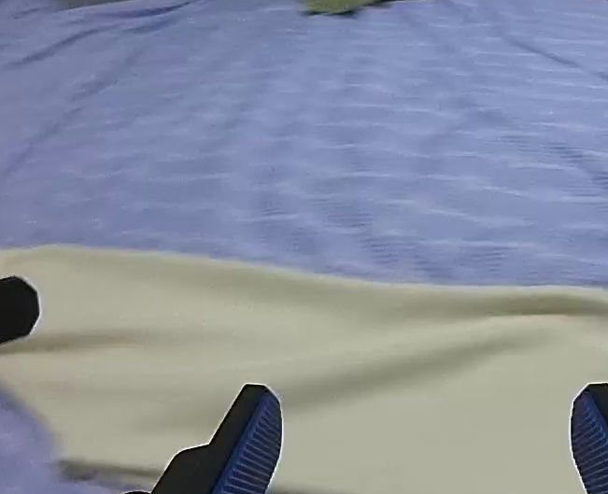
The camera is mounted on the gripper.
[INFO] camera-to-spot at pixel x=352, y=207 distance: 65.0 cm
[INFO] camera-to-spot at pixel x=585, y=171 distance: 61.4 cm
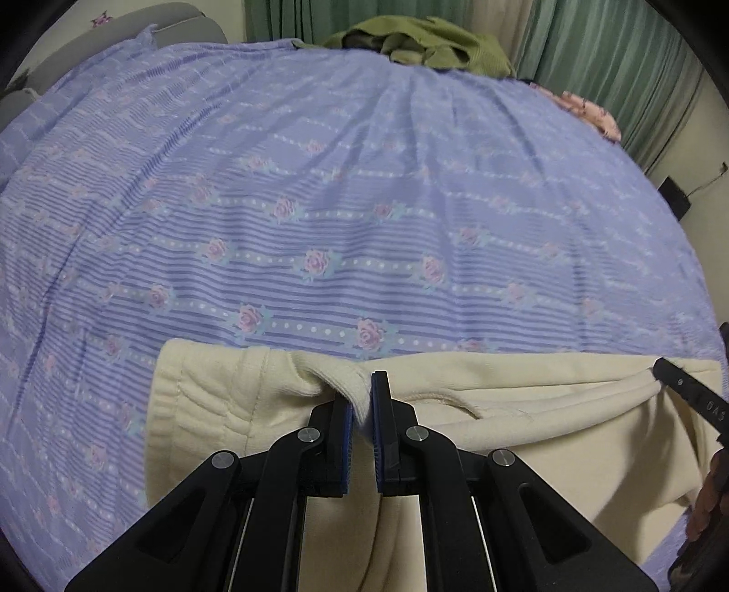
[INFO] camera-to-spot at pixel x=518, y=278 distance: 20.8 cm
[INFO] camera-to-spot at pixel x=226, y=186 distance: 23.3 cm
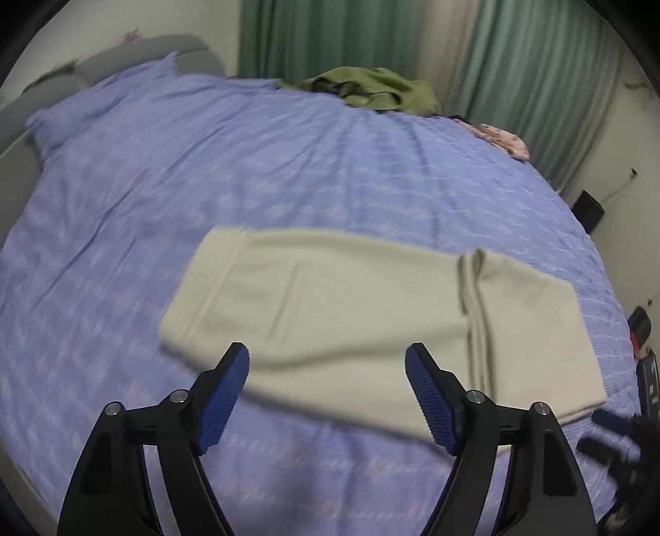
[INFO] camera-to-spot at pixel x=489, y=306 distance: 28.4 cm
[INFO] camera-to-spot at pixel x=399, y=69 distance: 136.2 cm
